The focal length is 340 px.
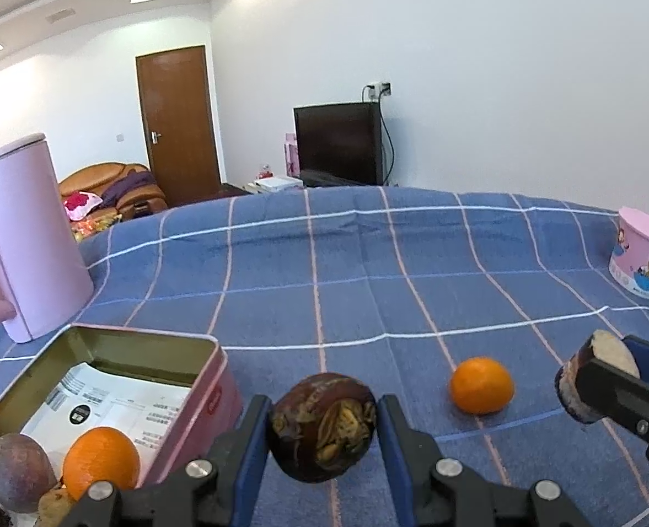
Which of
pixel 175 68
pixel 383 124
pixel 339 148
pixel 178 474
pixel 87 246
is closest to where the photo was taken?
pixel 178 474

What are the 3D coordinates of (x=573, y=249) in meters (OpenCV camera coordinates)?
(0.323, -0.033, 0.353)

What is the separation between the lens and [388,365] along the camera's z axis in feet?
0.71

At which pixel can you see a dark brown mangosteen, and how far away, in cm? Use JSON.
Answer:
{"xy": [322, 424], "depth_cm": 9.3}

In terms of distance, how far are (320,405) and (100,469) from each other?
113 millimetres

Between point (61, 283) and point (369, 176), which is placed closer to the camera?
point (61, 283)

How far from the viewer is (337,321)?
0.869 feet

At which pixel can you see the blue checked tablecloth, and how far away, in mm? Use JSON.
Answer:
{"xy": [389, 273], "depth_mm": 331}

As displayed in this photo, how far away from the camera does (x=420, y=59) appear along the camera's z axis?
4.243 feet

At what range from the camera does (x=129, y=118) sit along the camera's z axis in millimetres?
3308

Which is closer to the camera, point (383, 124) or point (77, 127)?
point (383, 124)

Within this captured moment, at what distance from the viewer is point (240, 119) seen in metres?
3.30

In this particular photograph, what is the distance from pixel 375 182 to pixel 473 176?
49.9 cm

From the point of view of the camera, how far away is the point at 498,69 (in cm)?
100.1

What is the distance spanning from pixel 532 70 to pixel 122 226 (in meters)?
1.28

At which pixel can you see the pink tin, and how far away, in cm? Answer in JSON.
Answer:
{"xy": [135, 338], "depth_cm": 19.4}

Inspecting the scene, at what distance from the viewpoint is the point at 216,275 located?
1.125 feet

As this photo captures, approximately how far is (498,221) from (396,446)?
1.159 feet

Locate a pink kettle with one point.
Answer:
(19, 240)

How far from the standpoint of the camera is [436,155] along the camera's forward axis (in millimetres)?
1417

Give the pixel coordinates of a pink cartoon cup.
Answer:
[643, 251]

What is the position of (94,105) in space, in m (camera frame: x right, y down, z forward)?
(-2.649, -2.004, 2.972)
